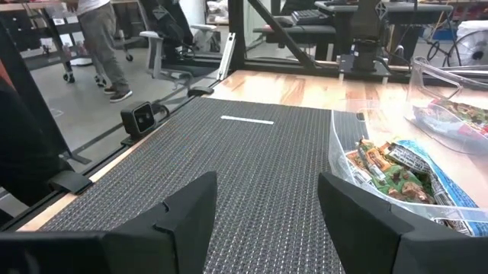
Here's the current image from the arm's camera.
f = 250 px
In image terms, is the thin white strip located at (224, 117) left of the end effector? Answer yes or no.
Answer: yes
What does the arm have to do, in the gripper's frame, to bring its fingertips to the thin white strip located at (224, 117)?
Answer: left: 0.053 m, down: 0.076 m, forward: 0.372 m
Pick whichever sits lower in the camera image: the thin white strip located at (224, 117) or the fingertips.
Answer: the fingertips
